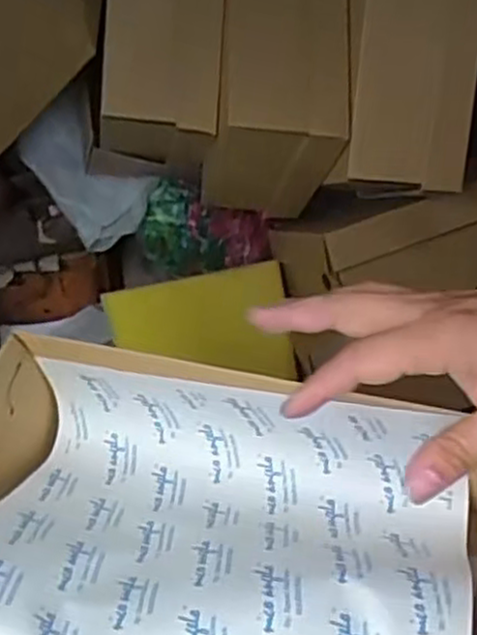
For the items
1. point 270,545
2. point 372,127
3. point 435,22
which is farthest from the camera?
point 372,127

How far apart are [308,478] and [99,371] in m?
0.153

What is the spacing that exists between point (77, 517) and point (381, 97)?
1.176m

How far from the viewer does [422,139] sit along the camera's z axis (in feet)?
5.241

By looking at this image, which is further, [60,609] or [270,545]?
[270,545]

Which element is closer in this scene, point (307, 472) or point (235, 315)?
point (307, 472)

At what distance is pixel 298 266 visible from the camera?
91.1 cm

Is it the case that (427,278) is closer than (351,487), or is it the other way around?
(351,487)

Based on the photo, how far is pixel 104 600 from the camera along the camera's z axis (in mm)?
374

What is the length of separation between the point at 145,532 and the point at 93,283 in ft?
2.192

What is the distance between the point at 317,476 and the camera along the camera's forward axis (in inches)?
18.47

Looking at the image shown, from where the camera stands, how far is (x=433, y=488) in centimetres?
33.3

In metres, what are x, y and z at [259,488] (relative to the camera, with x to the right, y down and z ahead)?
(0.014, 0.111, 0.477)

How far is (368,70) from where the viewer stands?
52.60 inches

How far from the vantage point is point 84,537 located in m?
0.428

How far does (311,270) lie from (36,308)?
0.436 meters

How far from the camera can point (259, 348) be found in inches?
33.73

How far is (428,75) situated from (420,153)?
0.258 m

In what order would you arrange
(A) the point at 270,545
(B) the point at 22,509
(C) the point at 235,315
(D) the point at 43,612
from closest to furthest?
(D) the point at 43,612 < (A) the point at 270,545 < (B) the point at 22,509 < (C) the point at 235,315

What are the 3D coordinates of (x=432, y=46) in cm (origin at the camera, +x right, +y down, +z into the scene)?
(32.7, -45.4, 131.6)

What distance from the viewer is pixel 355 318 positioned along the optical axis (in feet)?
1.183

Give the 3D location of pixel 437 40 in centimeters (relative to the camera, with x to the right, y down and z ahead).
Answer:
(33.6, -46.6, 131.9)

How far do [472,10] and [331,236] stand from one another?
0.683 meters
